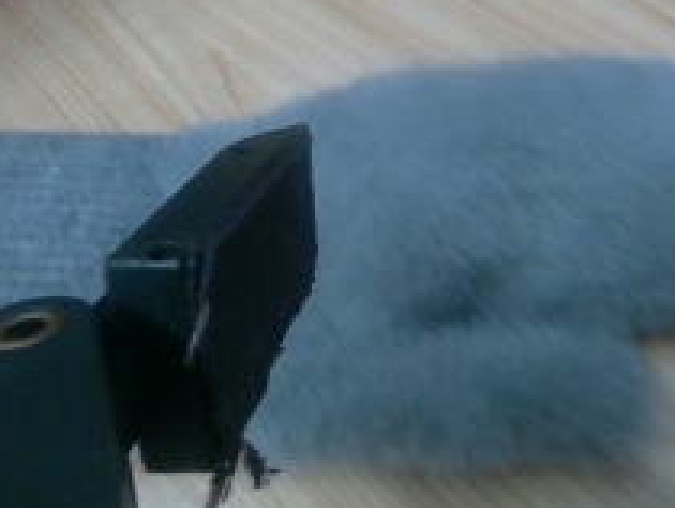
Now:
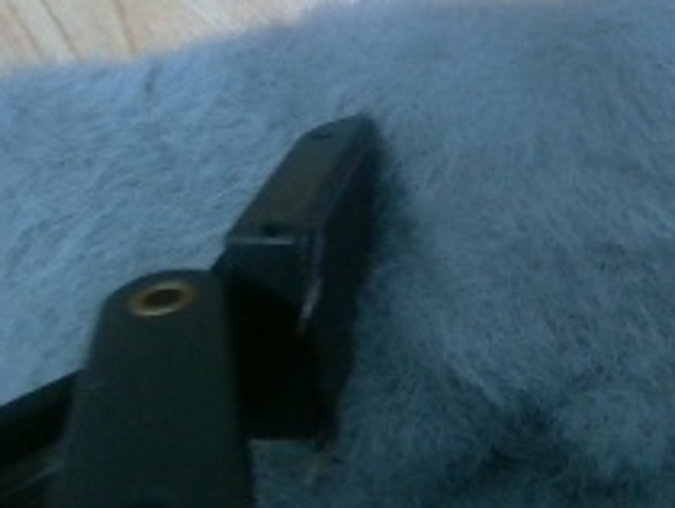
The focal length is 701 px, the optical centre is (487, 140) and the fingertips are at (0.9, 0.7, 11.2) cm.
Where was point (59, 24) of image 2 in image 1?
[199, 111]
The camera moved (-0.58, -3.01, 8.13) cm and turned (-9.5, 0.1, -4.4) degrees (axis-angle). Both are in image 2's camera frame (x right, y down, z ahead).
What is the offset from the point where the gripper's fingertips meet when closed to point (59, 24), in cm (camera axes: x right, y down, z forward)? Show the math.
Same point in image 1: (199, 111)
Lens distortion: small
With the camera's turn undone = (199, 111) rotated by (9.5, -0.1, 4.4) degrees = (198, -30)
Disparity in x = 198 - 59 = 139 px
Pixels from centre = 198 - 487 = -289 px
Depth = (focal length · move right - pixels from centre · move ahead) / disparity = (701 · (-0.58) - (-289) · 8.13) / 139 = (-406.58 - (-2349.57)) / 139 = 1942.99 / 139 = 14.0 cm
Right of the camera = (x - centre x) · depth / focal length = (59 - 487) · 14.0 / 701 = -8.5 cm
Down from the camera = (y - centre y) · depth / focal length = (24 - 140) · 14.0 / 701 = -2.3 cm
Offset = (right, down, depth) - fingertips = (-8.5, -2.3, 14.0) - (0.9, 0.7, 11.2) = (-9.4, -3.0, 2.8) cm
Between the fingers? no
